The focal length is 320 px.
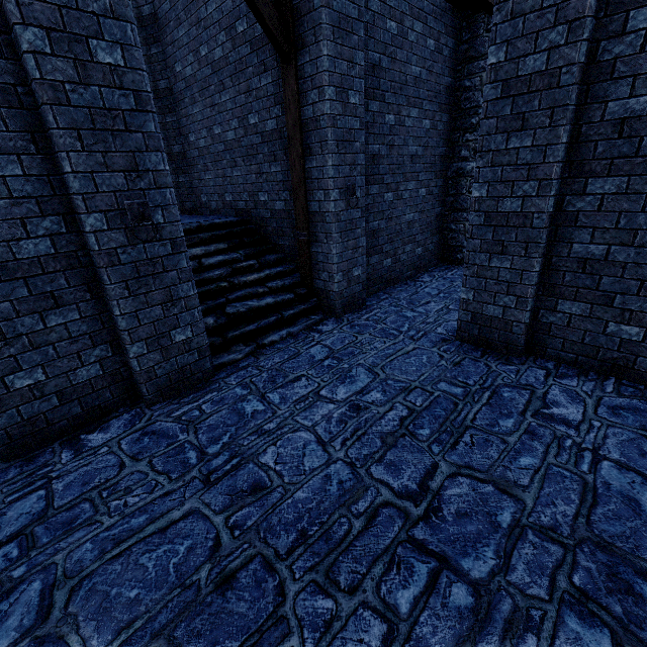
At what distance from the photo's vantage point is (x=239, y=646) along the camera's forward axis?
78.8 inches

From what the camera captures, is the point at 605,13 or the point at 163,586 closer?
the point at 163,586

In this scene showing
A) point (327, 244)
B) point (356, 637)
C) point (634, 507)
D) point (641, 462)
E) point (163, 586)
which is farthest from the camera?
point (327, 244)

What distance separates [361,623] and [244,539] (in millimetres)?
1048

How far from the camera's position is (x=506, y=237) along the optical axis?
4.41m

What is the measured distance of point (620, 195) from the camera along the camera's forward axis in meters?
3.65

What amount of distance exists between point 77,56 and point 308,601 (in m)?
4.90

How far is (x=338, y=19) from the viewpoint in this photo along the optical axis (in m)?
4.87

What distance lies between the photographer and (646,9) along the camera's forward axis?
311 cm

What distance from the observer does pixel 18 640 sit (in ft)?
6.88

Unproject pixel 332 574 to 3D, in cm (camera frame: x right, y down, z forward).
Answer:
(6, 181, 233)

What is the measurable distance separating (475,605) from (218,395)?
3.45 m

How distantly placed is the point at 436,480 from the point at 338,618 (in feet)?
4.53

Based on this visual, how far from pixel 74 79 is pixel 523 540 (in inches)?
216

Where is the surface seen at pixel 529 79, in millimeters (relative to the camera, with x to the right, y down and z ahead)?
(2364, -2805, 3717)

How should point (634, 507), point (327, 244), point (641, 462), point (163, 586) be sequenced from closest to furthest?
1. point (163, 586)
2. point (634, 507)
3. point (641, 462)
4. point (327, 244)

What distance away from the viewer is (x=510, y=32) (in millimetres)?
3699

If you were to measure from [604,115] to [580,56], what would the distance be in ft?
2.18

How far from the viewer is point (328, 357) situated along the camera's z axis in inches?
204

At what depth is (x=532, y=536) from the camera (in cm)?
249

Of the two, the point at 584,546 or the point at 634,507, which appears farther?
the point at 634,507

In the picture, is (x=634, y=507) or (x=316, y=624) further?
(x=634, y=507)

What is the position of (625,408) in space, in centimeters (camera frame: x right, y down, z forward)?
(345, 98, 370)
